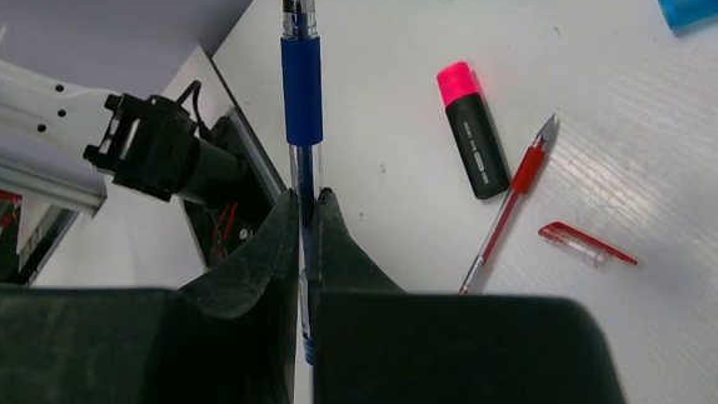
The red pen cap located at (458, 83) width, in cm? -> 2.5
Who is nearer to the camera, the blue cap located at (688, 1) or the blue pen located at (299, 35)? -> blue pen
Not the pixel distance, the real one: how far is the blue pen located at (299, 35) from the blue cap located at (688, 1), in cm? -> 25.5
